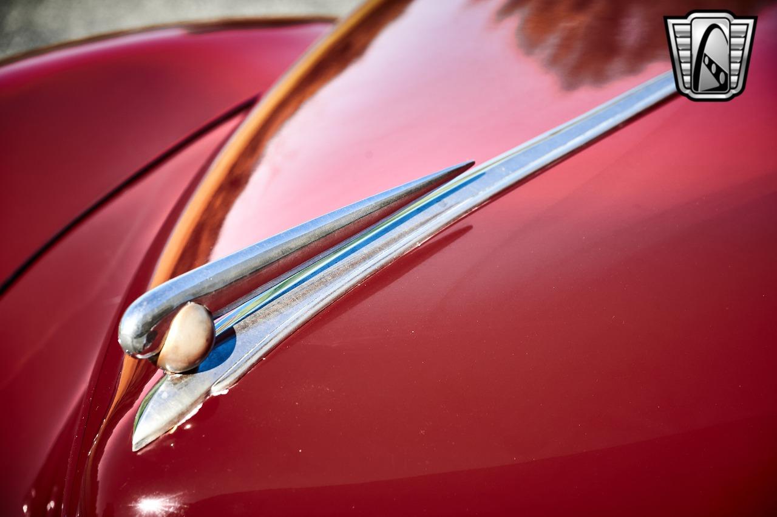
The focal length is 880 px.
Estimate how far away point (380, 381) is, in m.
0.616
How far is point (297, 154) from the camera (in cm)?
80.2
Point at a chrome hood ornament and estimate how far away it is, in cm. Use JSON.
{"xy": [333, 263], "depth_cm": 66.0}
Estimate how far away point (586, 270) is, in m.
0.667
